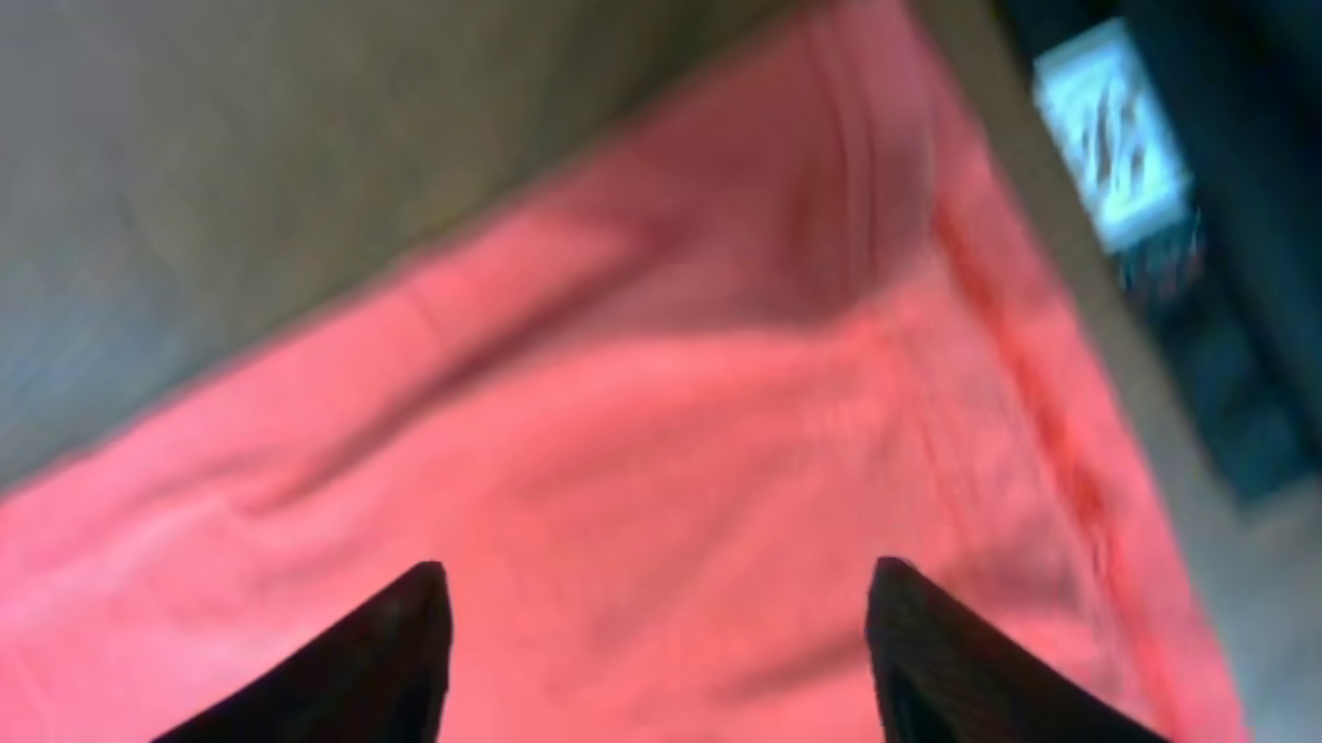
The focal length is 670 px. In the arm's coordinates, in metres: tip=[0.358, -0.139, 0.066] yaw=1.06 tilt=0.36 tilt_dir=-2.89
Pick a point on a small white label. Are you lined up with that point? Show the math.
Small white label: pixel (1099, 104)
Going straight down, the gripper lands at: (733, 457)
Offset right in the image ≈ 0.073 m
Offset up in the image ≈ 0.080 m
Image right, in the arm's axes = (cos(yaw), sin(yaw)) = (cos(1.06), sin(1.06)) = (0.489, 0.872)
Image up, in the arm's axes = (-sin(yaw), cos(yaw)) = (-0.872, 0.489)
Move = offset right × image right + offset up × image up = 0.073 × (0.489, 0.872) + 0.080 × (-0.872, 0.489) = (-0.034, 0.103) m
New position = tip + move = (0.358, -0.139) + (-0.034, 0.103) = (0.324, -0.036) m
Length of the move = √((-0.034)² + 0.103²) = 0.108 m
Lined up (within 0.02 m)? 0.108 ≥ 0.02, so no
